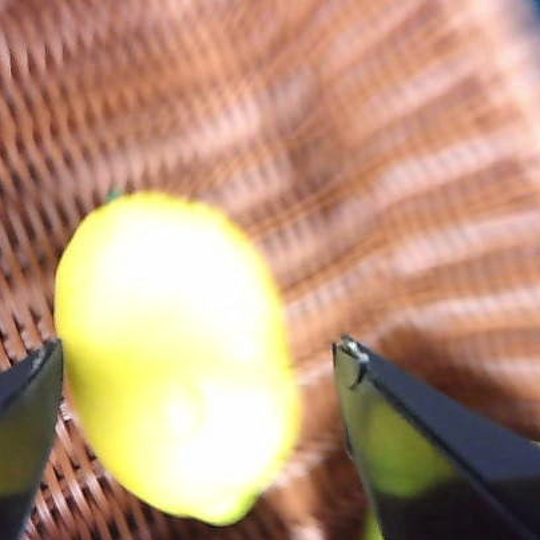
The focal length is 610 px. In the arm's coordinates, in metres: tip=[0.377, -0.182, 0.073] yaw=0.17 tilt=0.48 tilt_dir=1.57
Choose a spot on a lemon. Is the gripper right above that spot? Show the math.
Lemon: pixel (175, 348)
Where the gripper would land: (200, 358)
Gap right in the picture ≈ -0.006 m
Gap up in the picture ≈ 0.002 m
Picture right, in the arm's axes = (cos(yaw), sin(yaw)) = (cos(0.17), sin(0.17)) = (0.986, 0.169)
Picture up, in the arm's axes = (-sin(yaw), cos(yaw)) = (-0.169, 0.986)
Move = gap right × picture right + gap up × picture up = -0.006 × (0.986, 0.169) + 0.002 × (-0.169, 0.986) = (-0.006, 0.001) m
Goal = tip + move = (0.377, -0.182) + (-0.006, 0.001) = (0.371, -0.181) m
Length of the move = √((-0.006)² + 0.001²) = 0.006 m
Lined up (within 0.02 m)? 0.006 < 0.02, so yes
